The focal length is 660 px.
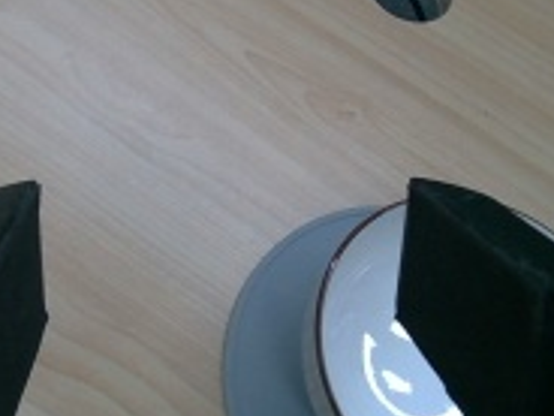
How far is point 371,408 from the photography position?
22.3cm

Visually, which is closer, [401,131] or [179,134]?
[179,134]

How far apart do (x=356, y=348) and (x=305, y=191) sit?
11.3cm

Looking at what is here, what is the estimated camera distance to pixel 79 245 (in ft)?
0.95

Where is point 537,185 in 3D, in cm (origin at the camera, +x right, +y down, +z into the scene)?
(12.9, -1.2, 35.7)

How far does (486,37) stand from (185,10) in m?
0.17

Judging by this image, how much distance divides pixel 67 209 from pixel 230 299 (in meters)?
0.09

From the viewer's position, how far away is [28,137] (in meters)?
0.30

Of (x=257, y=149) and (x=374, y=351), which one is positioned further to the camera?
(x=257, y=149)

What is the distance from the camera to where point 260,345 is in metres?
0.29

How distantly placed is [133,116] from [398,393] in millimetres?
179

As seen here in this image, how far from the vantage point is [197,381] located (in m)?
0.28

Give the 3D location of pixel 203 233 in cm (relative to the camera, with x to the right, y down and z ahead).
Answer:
(-3.5, 1.2, 30.7)

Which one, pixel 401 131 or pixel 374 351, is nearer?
pixel 374 351

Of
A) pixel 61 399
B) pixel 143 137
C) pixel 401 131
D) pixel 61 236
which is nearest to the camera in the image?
pixel 61 399

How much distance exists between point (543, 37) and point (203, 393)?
0.28 metres

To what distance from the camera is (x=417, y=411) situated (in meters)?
0.22

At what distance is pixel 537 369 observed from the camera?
78mm

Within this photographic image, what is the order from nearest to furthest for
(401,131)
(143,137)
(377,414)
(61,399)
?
(377,414)
(61,399)
(143,137)
(401,131)

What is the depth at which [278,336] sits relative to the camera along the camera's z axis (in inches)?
11.54

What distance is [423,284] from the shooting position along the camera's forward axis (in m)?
0.10

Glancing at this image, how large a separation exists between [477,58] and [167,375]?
240mm

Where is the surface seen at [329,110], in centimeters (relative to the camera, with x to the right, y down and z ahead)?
(2.6, -5.1, 34.5)
